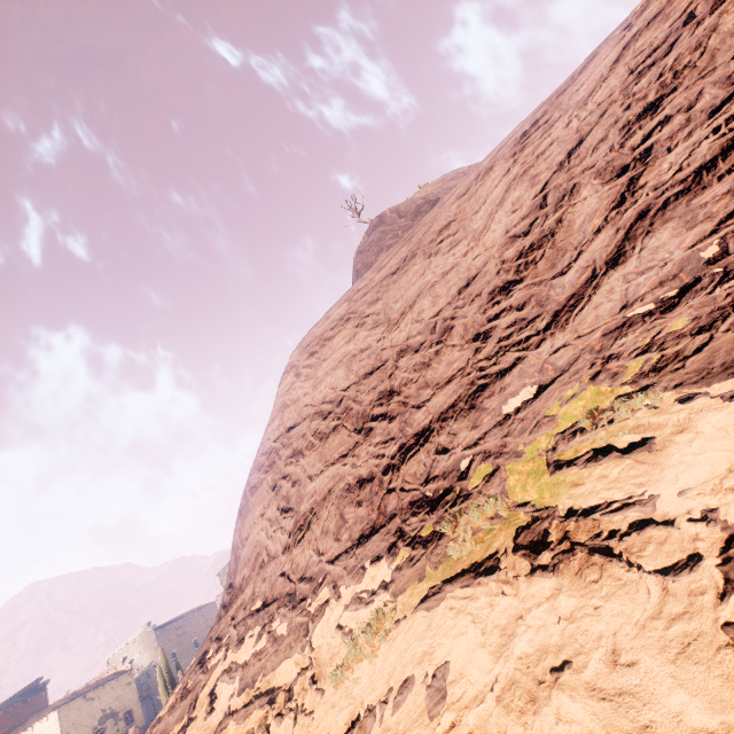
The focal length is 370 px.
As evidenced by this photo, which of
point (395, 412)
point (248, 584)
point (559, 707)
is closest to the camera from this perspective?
point (559, 707)

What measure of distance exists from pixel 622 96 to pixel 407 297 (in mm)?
5542

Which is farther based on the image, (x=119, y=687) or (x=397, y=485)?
(x=119, y=687)

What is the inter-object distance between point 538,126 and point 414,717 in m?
10.7

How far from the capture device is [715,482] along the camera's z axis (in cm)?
169

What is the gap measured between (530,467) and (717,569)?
6.03 ft

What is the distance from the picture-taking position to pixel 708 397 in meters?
2.15

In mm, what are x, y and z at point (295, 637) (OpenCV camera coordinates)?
(-928, 3499, 4754)

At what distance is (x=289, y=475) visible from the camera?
28.7 feet

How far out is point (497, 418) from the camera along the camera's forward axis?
172 inches

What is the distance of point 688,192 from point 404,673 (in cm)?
524

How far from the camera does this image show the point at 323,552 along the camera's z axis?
19.8 feet

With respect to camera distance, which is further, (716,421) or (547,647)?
(716,421)

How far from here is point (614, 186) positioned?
514 cm

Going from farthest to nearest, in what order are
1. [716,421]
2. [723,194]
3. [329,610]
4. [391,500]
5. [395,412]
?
[395,412], [391,500], [329,610], [723,194], [716,421]

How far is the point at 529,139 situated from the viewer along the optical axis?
28.2ft

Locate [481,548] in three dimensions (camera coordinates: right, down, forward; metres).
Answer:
(0.90, 1.44, 2.90)

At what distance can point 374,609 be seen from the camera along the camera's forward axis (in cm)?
367

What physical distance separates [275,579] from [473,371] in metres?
5.23

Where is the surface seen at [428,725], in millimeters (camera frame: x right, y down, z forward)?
(320, 1868, 1913)

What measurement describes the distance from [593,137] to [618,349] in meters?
4.97

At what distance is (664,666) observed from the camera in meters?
1.28

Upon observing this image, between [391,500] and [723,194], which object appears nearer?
[723,194]
